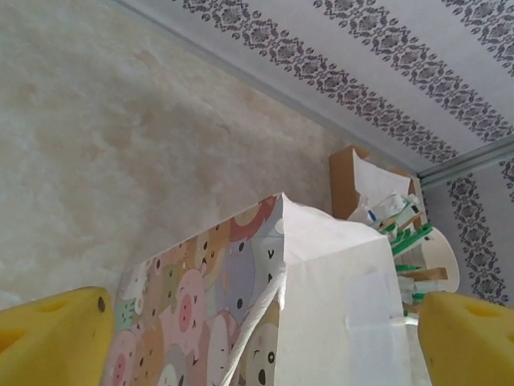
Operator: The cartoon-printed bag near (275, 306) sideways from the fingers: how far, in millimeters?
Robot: 5 millimetres right
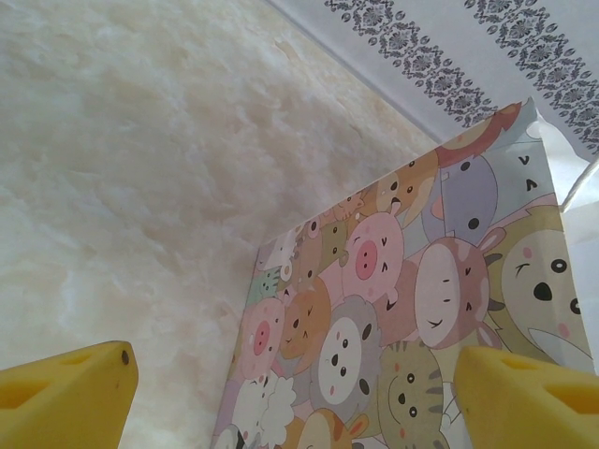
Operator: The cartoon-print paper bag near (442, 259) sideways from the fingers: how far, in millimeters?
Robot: 73 millimetres right
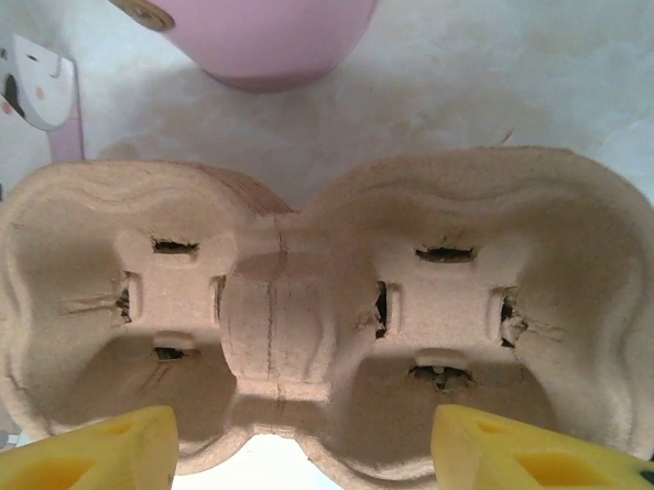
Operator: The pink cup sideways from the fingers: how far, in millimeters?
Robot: 15 millimetres left
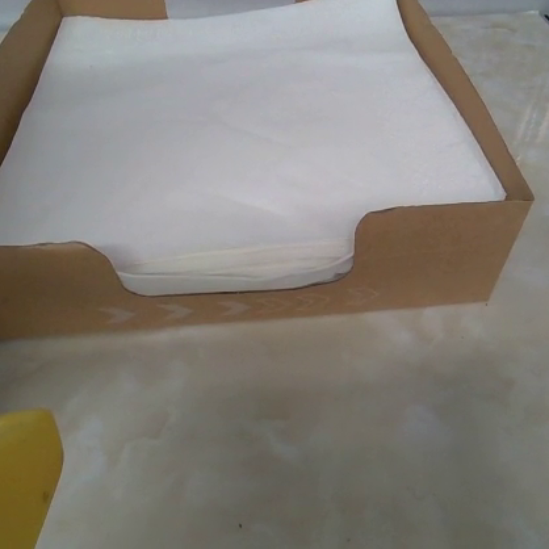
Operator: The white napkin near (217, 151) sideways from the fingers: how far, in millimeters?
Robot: 39 millimetres left
